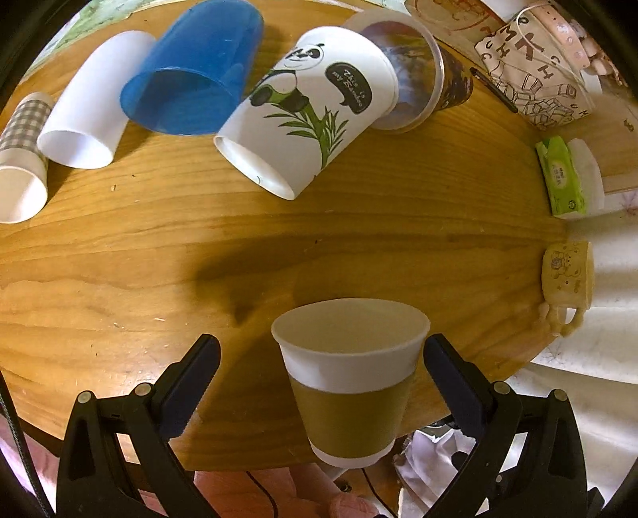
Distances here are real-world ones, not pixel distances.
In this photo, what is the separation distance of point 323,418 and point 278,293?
7.5 centimetres

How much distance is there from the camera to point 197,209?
12.8 centimetres

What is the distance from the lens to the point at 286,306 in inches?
5.59

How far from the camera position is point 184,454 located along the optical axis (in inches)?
4.59

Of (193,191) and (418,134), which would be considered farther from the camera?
(418,134)

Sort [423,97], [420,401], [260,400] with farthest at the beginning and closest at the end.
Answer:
[420,401] > [260,400] > [423,97]

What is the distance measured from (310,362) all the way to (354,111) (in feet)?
0.36

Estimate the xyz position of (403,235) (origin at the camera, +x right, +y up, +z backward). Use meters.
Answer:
(0.060, 0.022, -0.167)

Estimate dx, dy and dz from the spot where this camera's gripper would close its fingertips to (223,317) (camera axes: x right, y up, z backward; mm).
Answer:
(-55, 5, -1)

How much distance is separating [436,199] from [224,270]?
165 millimetres

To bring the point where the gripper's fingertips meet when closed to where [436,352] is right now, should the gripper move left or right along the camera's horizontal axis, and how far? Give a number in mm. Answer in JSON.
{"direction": "right", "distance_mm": 52}

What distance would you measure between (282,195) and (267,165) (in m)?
0.04

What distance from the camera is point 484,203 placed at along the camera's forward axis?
0.20 m

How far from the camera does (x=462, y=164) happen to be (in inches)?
7.54

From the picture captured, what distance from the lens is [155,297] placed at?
11.9 centimetres

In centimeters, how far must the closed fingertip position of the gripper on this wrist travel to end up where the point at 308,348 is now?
4.1

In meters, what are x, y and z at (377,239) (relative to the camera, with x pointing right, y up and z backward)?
(0.038, 0.018, -0.160)

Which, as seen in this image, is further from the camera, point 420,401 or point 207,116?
point 420,401

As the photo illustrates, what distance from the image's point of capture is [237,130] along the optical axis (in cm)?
8.8

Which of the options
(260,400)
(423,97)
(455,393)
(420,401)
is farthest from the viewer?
(420,401)

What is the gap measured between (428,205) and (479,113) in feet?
0.61

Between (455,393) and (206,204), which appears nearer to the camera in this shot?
(455,393)

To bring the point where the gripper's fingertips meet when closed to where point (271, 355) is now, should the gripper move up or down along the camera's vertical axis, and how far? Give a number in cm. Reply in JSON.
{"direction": "down", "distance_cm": 1.9}

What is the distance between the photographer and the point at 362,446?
0.09 metres

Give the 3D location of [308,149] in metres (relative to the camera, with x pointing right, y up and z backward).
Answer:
(-0.005, 0.051, -0.097)

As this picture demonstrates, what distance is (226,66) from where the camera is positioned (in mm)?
85

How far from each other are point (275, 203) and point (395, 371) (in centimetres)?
11.1
